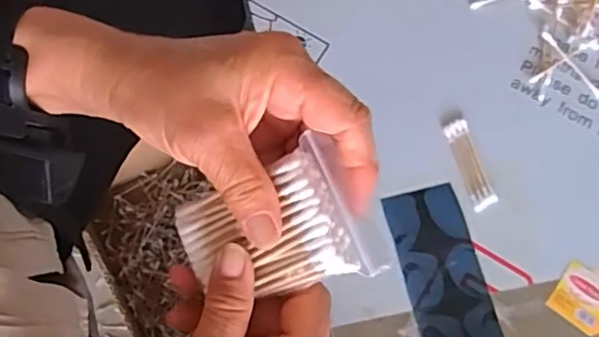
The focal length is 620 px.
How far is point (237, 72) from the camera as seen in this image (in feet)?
0.84

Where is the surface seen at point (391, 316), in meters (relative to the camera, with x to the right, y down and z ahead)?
(0.067, 0.110, 0.468)

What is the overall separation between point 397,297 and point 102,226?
0.55 meters

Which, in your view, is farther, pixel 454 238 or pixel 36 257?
pixel 454 238

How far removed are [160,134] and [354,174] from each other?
0.09 metres

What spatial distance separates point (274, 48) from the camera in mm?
258

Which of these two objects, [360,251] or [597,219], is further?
[597,219]

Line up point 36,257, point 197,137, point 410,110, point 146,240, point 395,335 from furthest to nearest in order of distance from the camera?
1. point 146,240
2. point 410,110
3. point 395,335
4. point 36,257
5. point 197,137

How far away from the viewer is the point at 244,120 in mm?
263

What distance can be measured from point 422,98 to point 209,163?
1.012ft

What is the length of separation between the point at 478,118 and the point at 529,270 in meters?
0.13

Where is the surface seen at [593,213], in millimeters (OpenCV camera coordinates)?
(229, 35, 511)

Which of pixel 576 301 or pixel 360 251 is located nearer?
pixel 360 251

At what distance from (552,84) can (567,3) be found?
0.260ft

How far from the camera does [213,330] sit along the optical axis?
26.2cm

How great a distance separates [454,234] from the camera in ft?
1.63

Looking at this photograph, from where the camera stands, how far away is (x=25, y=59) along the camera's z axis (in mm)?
279

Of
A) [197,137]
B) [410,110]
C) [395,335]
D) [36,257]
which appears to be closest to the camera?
[197,137]

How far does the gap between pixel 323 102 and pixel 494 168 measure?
295mm

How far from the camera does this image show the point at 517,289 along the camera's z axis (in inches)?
19.15

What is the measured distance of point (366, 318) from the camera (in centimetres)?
46.6

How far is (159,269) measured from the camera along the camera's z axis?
2.776ft

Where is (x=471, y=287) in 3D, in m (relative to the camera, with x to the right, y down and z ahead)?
(0.128, 0.090, 0.483)
